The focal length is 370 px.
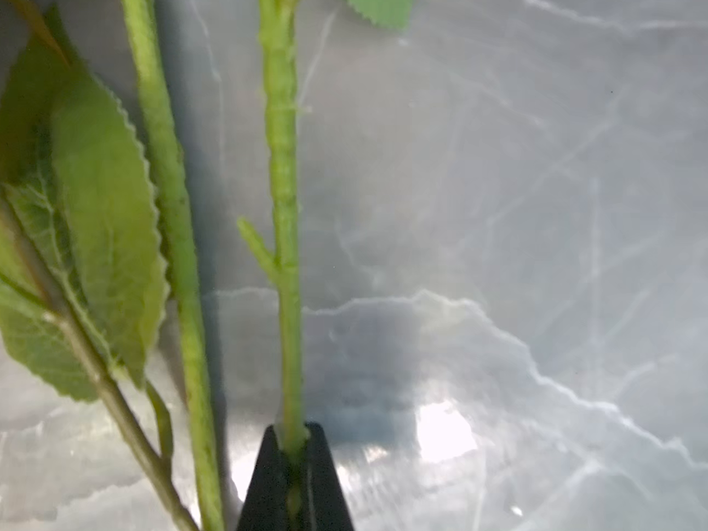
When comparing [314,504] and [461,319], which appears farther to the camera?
[461,319]

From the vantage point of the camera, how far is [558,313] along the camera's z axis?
0.340ft

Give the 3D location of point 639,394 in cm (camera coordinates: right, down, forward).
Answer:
(7.0, 3.0, 10.9)

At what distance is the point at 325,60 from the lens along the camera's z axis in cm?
8.7

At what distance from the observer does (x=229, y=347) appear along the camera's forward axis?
98 mm

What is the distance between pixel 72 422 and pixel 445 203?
0.117 meters

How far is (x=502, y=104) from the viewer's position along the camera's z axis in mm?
93

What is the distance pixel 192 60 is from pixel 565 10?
0.090 metres

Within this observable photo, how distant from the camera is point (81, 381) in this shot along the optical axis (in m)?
0.090

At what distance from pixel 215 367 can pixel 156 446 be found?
0.094 feet

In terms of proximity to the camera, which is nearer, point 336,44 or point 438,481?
point 336,44

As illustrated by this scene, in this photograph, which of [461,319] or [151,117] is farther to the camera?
[461,319]

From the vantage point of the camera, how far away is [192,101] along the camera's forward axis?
8.6 centimetres

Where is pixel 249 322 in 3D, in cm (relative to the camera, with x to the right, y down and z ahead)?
(-2.8, 1.4, 9.7)

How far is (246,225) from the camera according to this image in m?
0.092

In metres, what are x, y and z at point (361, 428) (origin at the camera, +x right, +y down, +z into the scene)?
(0.001, 0.041, 0.105)

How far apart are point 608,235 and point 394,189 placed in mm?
53

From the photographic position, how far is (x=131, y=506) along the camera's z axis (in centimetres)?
10.3

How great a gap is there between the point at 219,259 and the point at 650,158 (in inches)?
4.24

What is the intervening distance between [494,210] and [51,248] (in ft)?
0.341

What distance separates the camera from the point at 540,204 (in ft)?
0.323
